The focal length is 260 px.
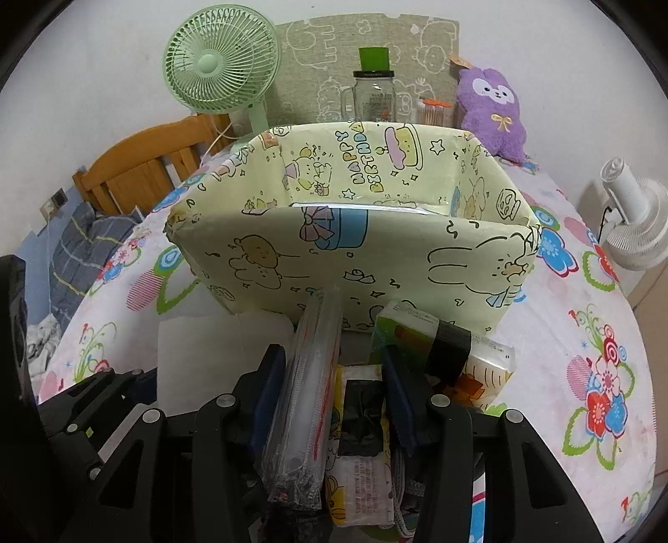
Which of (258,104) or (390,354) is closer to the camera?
(390,354)

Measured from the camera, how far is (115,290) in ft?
0.785

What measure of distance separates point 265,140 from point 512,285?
0.733 ft

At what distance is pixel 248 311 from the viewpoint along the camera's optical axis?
16.7 cm

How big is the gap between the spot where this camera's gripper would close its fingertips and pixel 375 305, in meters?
0.036

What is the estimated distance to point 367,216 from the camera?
95 mm

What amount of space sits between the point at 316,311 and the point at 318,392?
0.045 metres

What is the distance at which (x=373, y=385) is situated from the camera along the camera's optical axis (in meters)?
0.102

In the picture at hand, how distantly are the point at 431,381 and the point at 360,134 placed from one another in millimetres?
201

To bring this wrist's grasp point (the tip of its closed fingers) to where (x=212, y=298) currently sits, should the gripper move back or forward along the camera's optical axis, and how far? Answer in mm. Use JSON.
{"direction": "forward", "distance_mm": 81}

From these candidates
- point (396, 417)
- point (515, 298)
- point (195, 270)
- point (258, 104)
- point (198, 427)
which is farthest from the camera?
point (258, 104)

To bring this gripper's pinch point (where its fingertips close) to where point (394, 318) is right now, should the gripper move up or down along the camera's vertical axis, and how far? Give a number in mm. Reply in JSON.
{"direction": "up", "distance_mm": 21}

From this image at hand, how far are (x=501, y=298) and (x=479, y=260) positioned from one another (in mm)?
34

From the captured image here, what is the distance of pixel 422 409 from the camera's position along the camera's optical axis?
71 mm

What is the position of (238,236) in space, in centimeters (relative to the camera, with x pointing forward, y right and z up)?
(11.3, -4.4, 2.3)

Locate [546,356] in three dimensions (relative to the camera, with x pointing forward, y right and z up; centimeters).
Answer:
(13.6, 15.9, -5.2)

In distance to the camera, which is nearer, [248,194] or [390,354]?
[390,354]

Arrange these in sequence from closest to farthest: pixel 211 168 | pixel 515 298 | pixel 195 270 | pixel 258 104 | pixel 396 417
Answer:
pixel 396 417 → pixel 195 270 → pixel 515 298 → pixel 258 104 → pixel 211 168

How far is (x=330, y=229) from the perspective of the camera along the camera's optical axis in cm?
10.2

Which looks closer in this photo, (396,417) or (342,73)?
(396,417)

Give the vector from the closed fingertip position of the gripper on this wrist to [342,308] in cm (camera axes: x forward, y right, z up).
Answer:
(0.6, 0.4, 2.5)

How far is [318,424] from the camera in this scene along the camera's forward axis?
79 mm

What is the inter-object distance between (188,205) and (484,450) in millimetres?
184

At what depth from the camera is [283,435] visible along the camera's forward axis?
0.077 m

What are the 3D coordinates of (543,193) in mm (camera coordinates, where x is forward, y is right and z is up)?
(277, 327, 143)

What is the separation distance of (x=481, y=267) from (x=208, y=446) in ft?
0.399

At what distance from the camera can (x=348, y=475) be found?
0.077 metres
